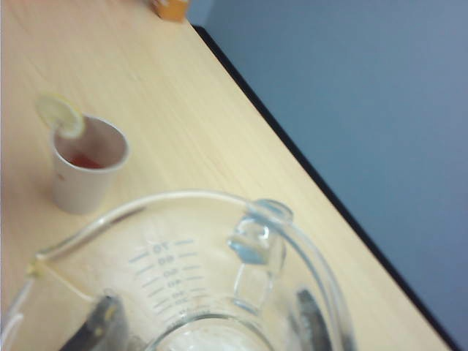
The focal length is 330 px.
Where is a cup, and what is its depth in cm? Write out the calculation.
Location: (88, 160)
Opposite edges: (89, 115), (92, 210)
Size in pixels = √((92 - 89)² + (210 - 115)²) = 95 px
Real size ≈ 10.7 cm
Distance = focal length · real size / size in pixels = 330 · 10.7 / 95 = 37.2 cm
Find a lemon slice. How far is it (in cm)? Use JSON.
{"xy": [57, 112], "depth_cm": 33.1}
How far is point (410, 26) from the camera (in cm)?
143.7
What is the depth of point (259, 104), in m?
2.225
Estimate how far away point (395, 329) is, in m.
0.489
